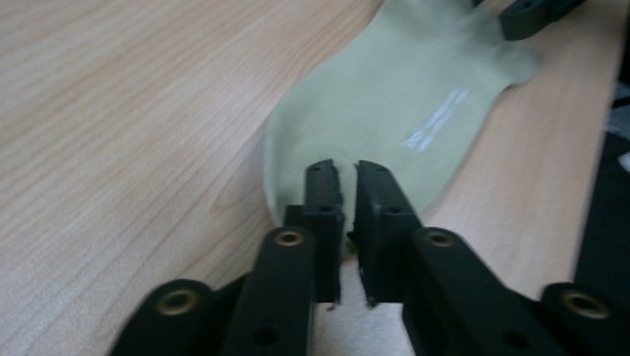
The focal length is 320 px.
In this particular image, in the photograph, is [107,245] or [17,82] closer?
[107,245]

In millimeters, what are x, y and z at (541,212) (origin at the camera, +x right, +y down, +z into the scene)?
(98, 15, 139)

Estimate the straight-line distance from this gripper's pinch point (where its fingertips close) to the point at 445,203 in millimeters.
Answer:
44

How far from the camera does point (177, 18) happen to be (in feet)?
0.510

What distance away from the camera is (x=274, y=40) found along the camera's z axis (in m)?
0.160

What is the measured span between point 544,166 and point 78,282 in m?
0.192

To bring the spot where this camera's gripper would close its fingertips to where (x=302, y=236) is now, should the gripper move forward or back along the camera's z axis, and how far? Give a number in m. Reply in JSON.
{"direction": "back", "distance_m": 0.042}

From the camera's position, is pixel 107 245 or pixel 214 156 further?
pixel 214 156

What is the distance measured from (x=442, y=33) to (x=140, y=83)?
15.5cm

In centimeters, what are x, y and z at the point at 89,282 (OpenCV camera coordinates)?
(-6.9, 3.2, 9.8)

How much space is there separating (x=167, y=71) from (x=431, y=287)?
0.442 ft

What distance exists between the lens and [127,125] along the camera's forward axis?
4.91 inches

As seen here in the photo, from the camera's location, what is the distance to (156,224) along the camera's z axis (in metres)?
0.109

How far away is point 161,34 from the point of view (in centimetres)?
14.9

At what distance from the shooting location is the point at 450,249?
68mm

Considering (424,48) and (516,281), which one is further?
(424,48)

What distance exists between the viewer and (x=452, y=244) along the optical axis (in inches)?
2.73

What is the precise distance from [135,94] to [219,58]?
0.039 m

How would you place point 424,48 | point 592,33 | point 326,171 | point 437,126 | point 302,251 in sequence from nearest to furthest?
point 302,251 → point 326,171 → point 437,126 → point 424,48 → point 592,33

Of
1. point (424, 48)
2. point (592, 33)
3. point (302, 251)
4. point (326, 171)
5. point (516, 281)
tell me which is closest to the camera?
point (302, 251)

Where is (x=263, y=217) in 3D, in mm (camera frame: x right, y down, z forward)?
(-18, 14, 116)

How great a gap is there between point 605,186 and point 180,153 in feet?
0.637

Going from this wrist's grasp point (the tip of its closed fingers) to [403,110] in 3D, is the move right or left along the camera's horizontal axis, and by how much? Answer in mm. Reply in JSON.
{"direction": "right", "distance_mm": 29}

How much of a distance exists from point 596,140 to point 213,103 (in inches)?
7.55

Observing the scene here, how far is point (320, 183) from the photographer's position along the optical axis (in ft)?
0.304

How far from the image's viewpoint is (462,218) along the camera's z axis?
131 mm

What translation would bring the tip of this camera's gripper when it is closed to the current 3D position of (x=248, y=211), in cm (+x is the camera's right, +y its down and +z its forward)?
(-3.4, 0.5, 0.4)
